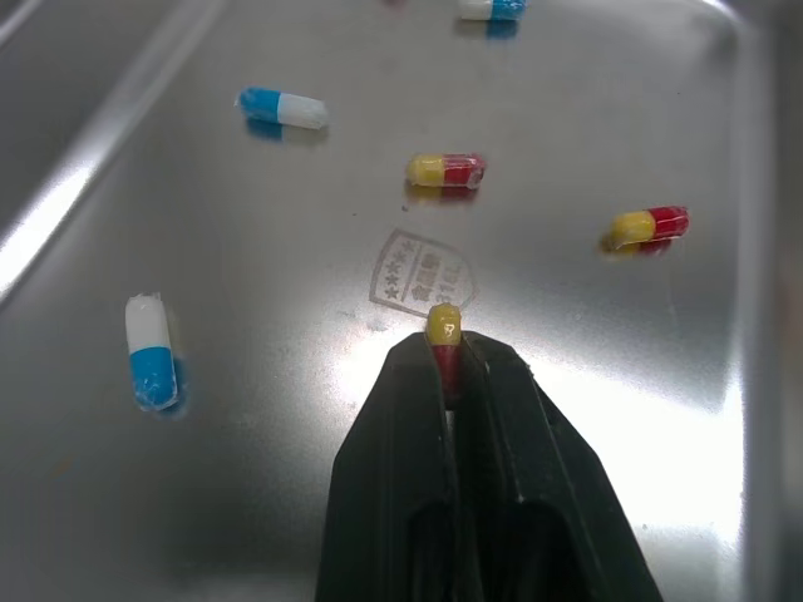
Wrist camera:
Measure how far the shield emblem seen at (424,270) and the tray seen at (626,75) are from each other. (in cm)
9.2cm.
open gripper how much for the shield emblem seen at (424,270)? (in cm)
2.4cm.
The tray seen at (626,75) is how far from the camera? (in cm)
14.7cm.
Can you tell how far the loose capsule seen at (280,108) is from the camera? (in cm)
12.7cm.
